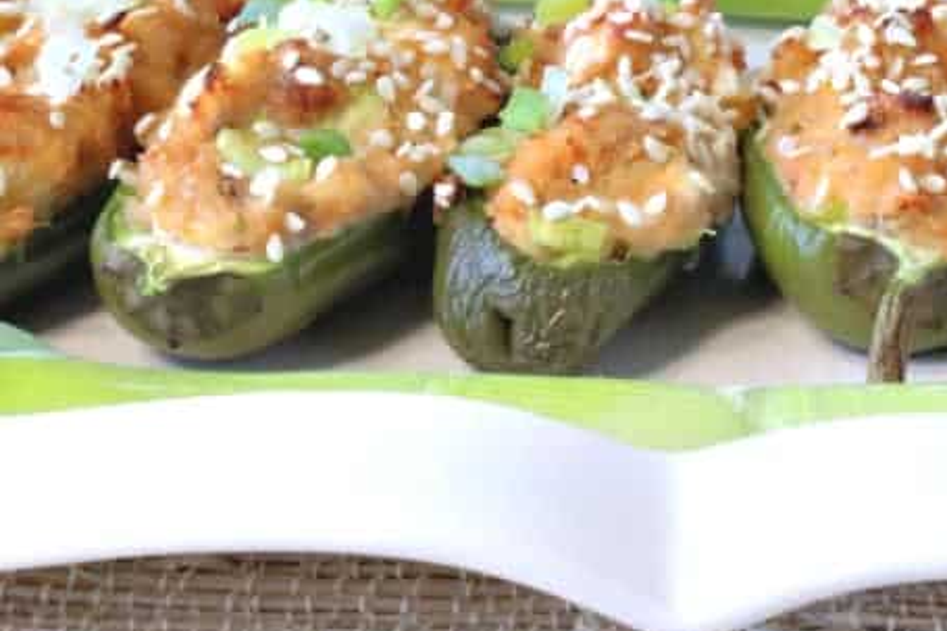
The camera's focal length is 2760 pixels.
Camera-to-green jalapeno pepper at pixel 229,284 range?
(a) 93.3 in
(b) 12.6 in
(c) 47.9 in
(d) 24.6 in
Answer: b
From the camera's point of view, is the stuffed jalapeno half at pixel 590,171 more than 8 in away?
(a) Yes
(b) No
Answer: a
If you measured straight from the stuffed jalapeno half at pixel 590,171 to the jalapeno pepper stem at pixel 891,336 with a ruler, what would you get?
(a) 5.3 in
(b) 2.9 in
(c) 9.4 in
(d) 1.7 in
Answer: d
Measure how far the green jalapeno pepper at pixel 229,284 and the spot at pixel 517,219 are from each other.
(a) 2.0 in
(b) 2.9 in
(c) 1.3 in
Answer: c
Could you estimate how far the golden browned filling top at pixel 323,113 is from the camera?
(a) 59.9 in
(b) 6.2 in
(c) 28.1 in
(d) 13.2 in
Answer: d
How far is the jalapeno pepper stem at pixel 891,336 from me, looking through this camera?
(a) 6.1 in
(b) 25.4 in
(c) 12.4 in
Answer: c
